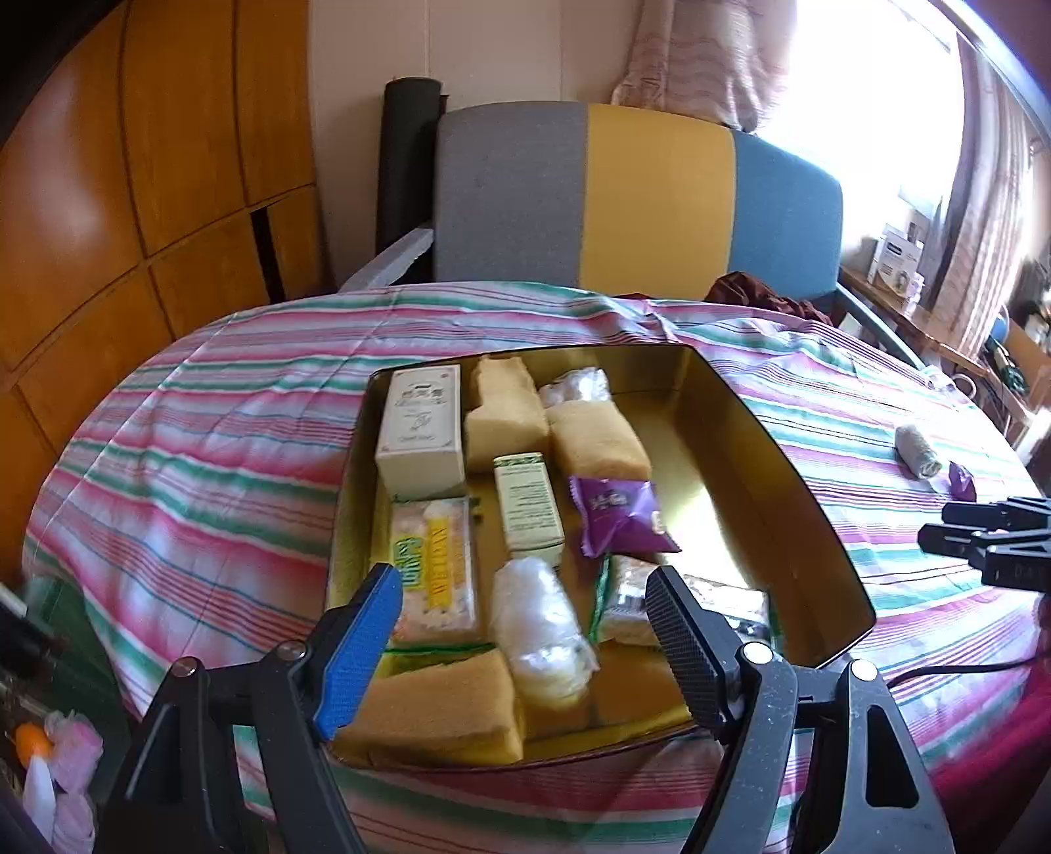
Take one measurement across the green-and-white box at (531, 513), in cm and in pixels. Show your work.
Physical size ≈ 3.2 cm
Endpoints: (501, 518), (557, 509)
Size in pixels = √((557 - 501)² + (518 - 509)²) = 57 px
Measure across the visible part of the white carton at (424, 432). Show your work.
Physical size ≈ 5.3 cm
Endpoints: (378, 435), (461, 431)
Size in pixels = √((461 - 378)² + (435 - 431)²) = 83 px
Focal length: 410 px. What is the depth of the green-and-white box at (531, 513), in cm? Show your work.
Depth = focal length × physical size / size in pixels = 410 × 3.2 / 57 = 23.0 cm
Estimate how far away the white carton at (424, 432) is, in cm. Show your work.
Depth = focal length × physical size / size in pixels = 410 × 5.3 / 83 = 26.2 cm
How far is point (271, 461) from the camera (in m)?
0.300
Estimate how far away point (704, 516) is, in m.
0.259
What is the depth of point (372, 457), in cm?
26.3
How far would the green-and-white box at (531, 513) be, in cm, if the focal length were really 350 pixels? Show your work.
Depth = focal length × physical size / size in pixels = 350 × 3.2 / 57 = 19.6 cm
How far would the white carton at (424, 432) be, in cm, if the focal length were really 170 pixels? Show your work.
Depth = focal length × physical size / size in pixels = 170 × 5.3 / 83 = 10.9 cm
